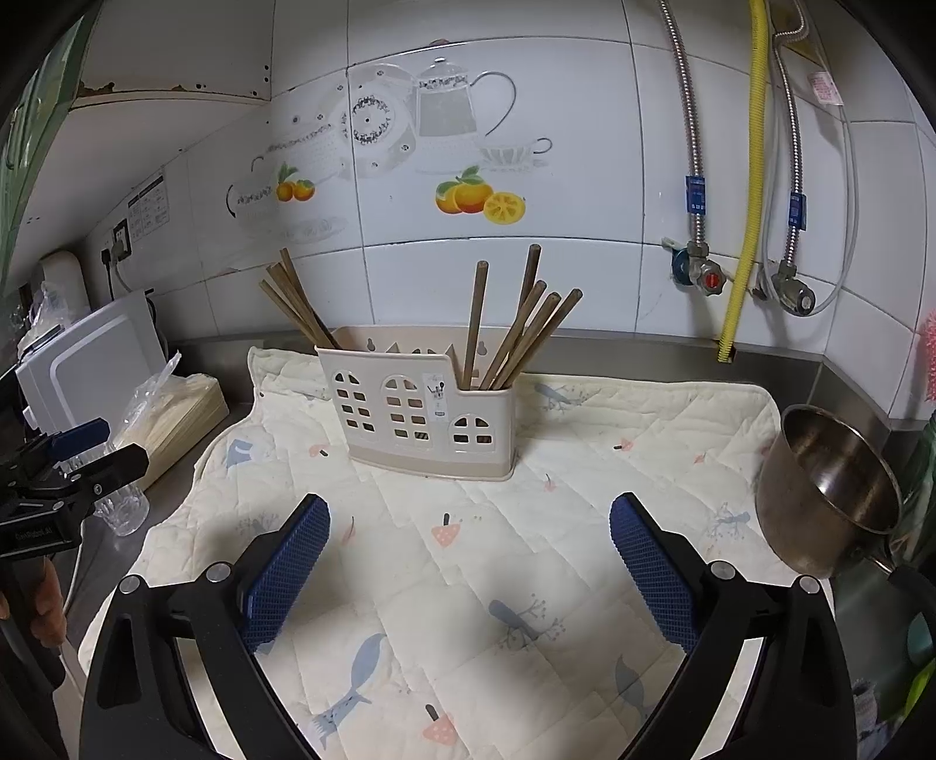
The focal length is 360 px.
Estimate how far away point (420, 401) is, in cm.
32.7
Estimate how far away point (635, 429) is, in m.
0.396
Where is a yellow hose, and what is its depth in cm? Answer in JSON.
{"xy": [736, 310], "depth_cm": 33.3}
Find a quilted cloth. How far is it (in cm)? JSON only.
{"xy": [463, 618], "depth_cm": 23.4}
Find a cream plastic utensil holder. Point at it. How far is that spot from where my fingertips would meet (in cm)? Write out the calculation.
Where the fingertips would meet: pixel (470, 496), depth ≈ 12.9 cm
Cream plastic utensil holder: pixel (404, 413), depth ≈ 34.0 cm
Forward = object depth - fingertip depth = 34.0 - 12.9 = 21.1 cm
Right of the fingertips ≈ -6.1 cm
Down from the fingertips ≈ -2.2 cm
Straight-line distance = sqrt(forward^2 + right^2 + down^2) = sqrt(21.1^2 + (-6.1)^2 + (-2.2)^2) = 22.1 cm
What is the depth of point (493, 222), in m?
0.366
